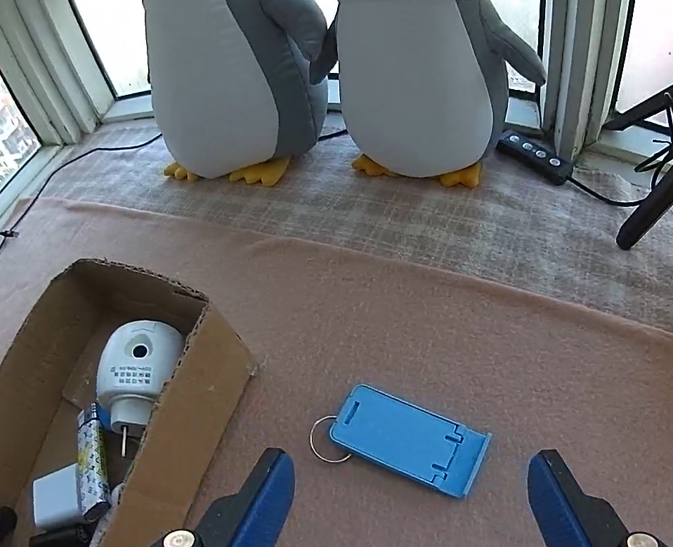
Input: What's the camera's distance to the point at (650, 331)? Reply in plain English.
Output: The point at (650, 331) sits 20.4 cm from the camera.
Input: i need the depth for the point at (638, 276)
Reply in plain English.
Output: The point at (638, 276) appears at a camera distance of 23.1 cm.
Input: camera to the point at (239, 463) distance pls
Reply in plain English.
Output: The distance from the camera to the point at (239, 463) is 21.9 cm.
Input: The point at (587, 38) is how far from the camera? Reply in plain English.
Output: Relative to the camera, the point at (587, 38) sits at a depth of 23.1 cm.
Input: How far does the point at (64, 422) lie from the point of view of this shot? Reply in plain English.
Output: The point at (64, 422) is at a depth of 26.4 cm.
Input: From the camera, how far is the point at (630, 330)? Reply in plain English.
Output: The point at (630, 330) is at a depth of 20.9 cm.
